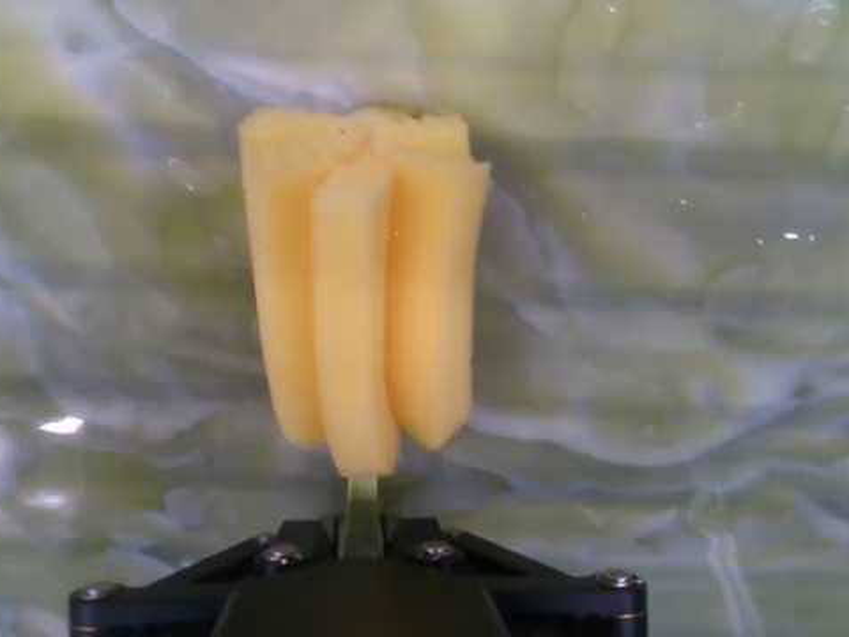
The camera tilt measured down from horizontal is 50 deg.
